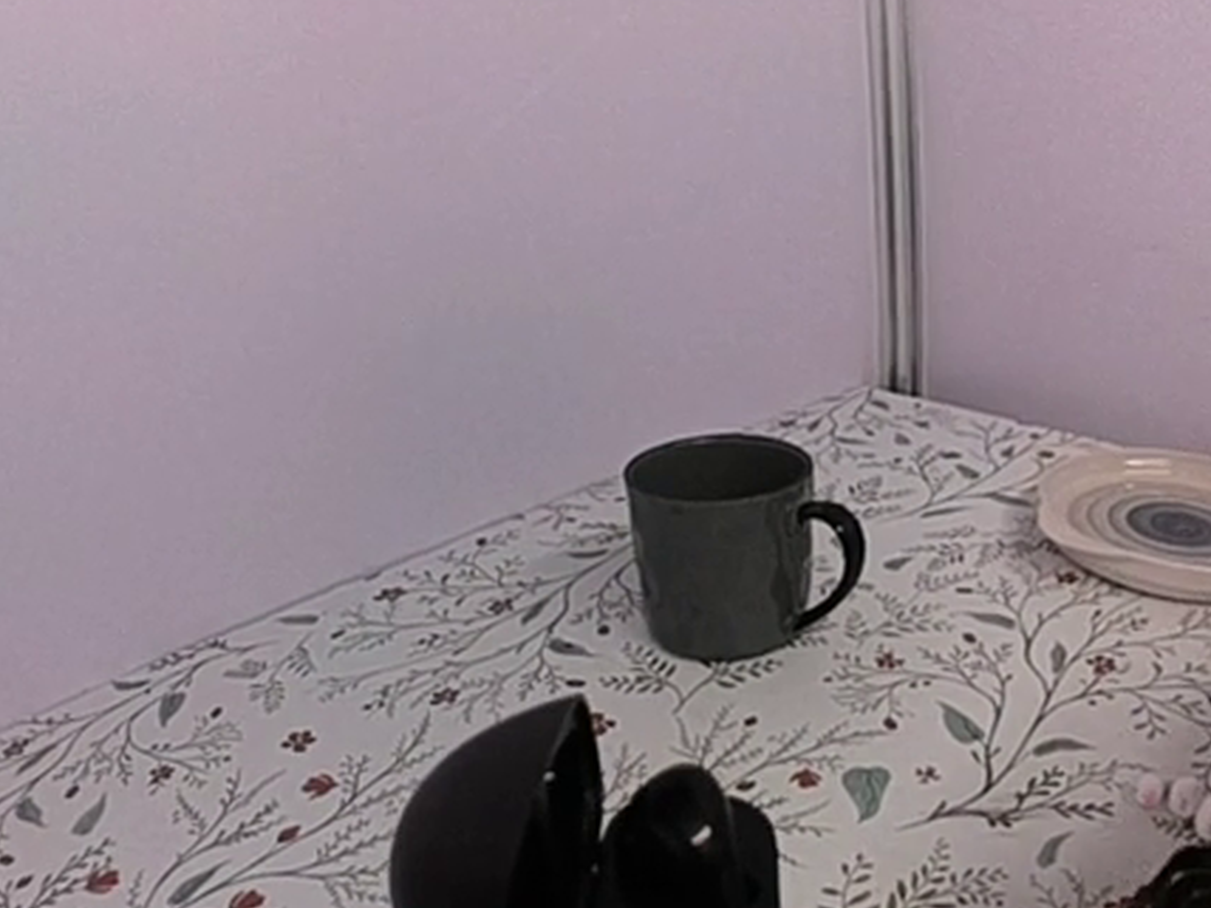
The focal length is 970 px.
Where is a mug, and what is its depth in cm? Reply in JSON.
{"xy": [725, 510], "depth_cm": 41.7}
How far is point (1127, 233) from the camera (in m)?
0.663
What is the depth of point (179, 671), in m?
0.493
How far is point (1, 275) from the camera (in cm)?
39.0
